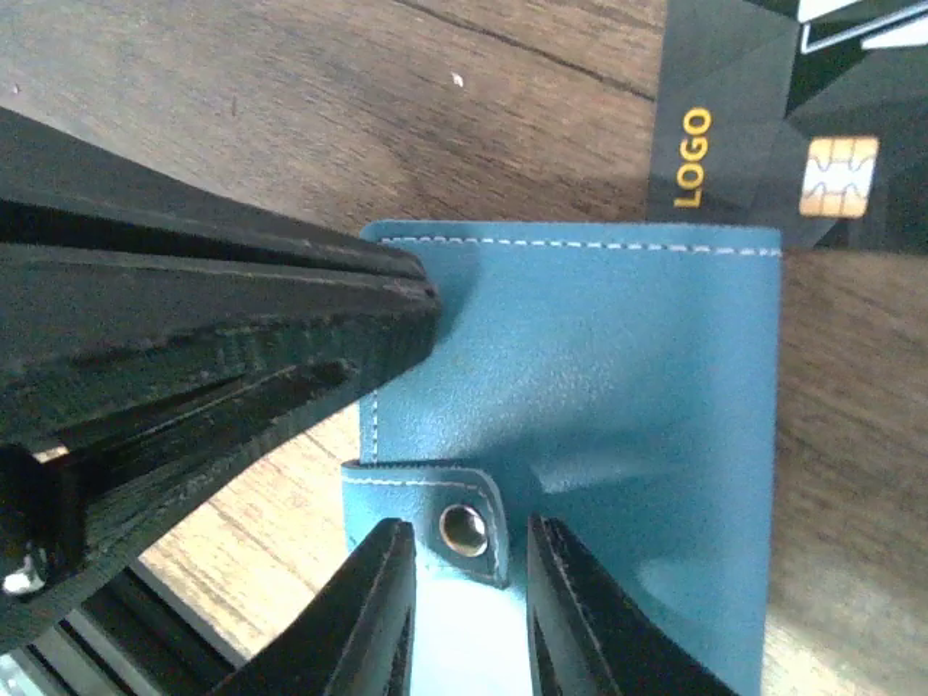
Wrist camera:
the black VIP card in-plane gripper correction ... Right: 5 centimetres, up: 7 centimetres.
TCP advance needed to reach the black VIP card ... 2 centimetres.
